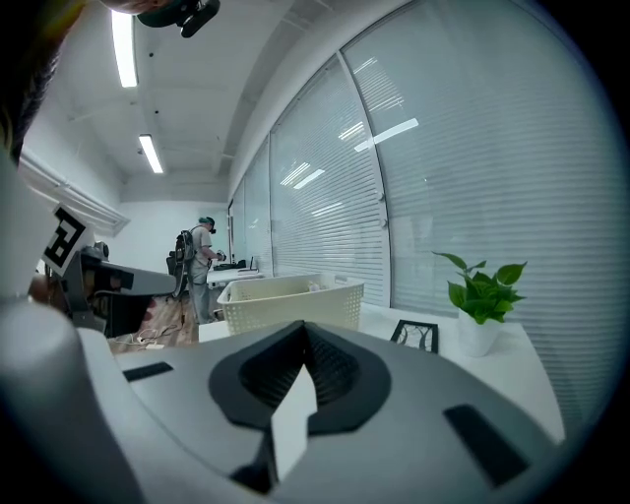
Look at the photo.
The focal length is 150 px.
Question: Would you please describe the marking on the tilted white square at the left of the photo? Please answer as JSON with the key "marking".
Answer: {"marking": "black and white blocky marker pattern"}

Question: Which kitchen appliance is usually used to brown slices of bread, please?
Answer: A toaster

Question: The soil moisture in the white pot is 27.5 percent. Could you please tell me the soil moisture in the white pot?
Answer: 27.5 percent

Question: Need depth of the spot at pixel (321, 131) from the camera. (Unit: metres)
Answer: 0.81 m.

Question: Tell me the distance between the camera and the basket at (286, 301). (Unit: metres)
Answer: 0.29 m.

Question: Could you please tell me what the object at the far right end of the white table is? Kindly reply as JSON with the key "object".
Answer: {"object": "potted plant"}

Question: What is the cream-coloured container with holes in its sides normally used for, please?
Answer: Storing or carrying things

